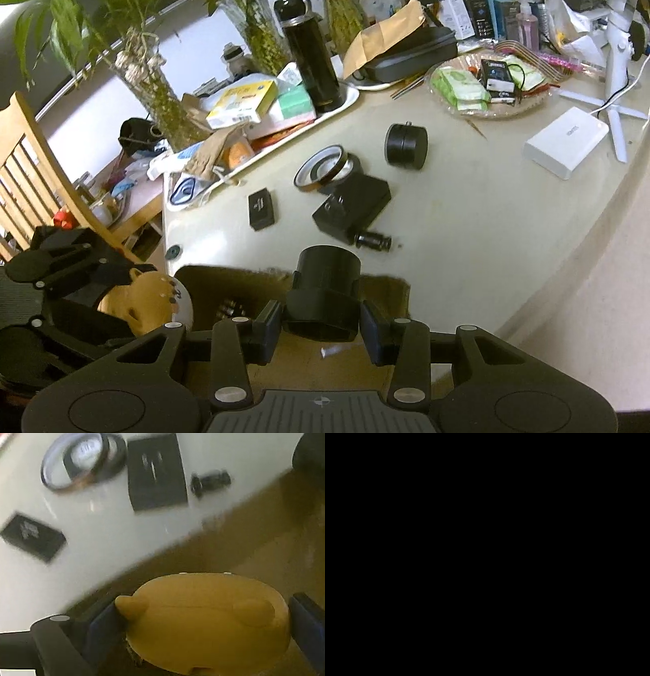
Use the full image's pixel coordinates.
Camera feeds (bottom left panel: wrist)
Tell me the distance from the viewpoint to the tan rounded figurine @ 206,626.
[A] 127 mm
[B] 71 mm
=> [A] 127 mm
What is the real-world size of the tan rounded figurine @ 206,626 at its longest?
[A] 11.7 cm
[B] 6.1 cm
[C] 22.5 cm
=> [B] 6.1 cm
